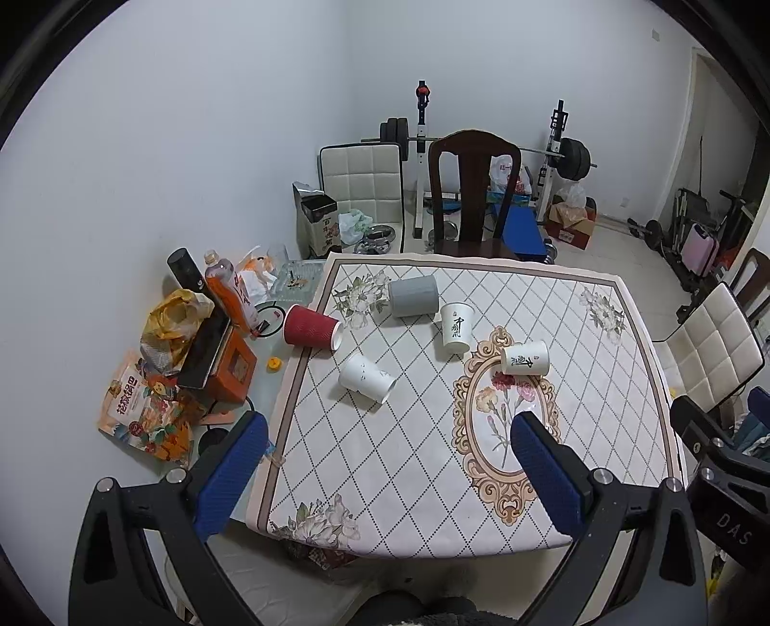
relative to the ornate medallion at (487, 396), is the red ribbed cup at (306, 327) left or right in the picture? left
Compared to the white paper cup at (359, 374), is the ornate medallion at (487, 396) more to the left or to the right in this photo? right
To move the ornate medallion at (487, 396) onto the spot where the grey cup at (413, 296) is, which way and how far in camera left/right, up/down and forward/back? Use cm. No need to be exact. left by 14 centimetres, up by 20 centimetres and forward by 8 centimetres
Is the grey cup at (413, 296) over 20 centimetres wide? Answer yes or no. no
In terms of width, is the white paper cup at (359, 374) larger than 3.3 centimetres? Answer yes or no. yes
